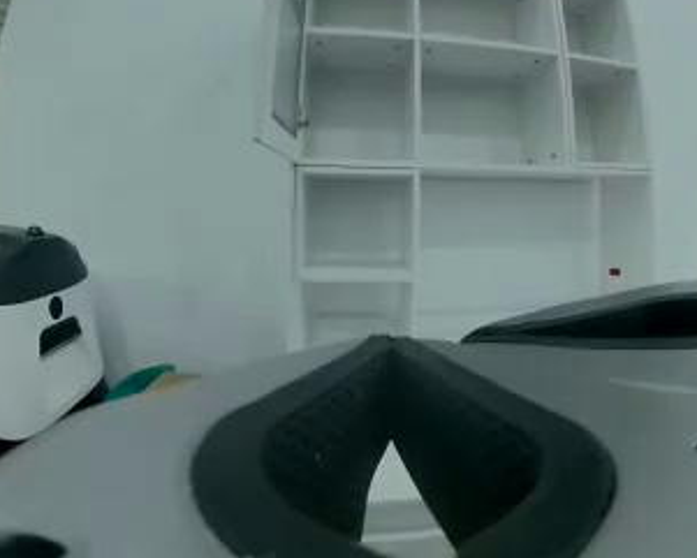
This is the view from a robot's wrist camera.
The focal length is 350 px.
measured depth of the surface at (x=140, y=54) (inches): 35.3
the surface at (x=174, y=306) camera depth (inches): 42.0
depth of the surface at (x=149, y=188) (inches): 39.0
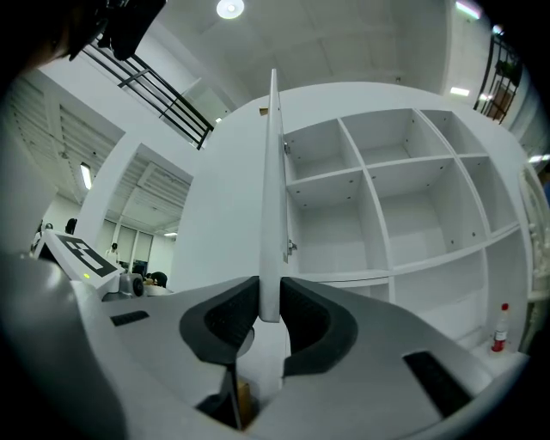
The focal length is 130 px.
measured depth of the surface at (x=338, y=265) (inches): 19.5
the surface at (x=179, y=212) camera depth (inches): 113.3
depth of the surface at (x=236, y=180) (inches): 39.7
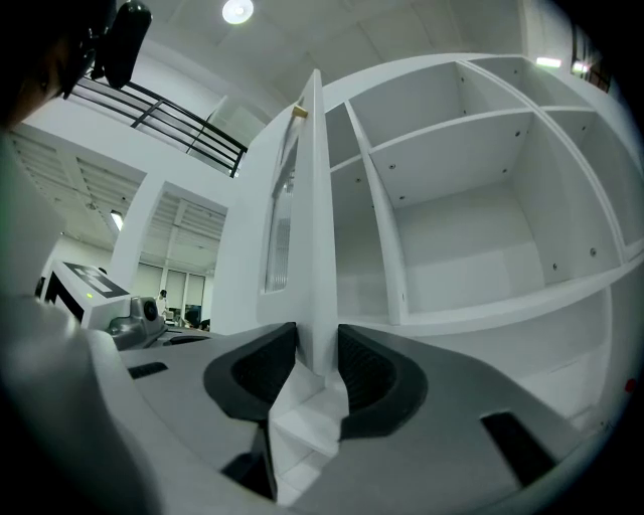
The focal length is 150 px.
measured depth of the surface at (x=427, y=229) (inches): 15.0
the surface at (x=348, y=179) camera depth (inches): 13.3
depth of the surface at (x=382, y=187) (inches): 11.9
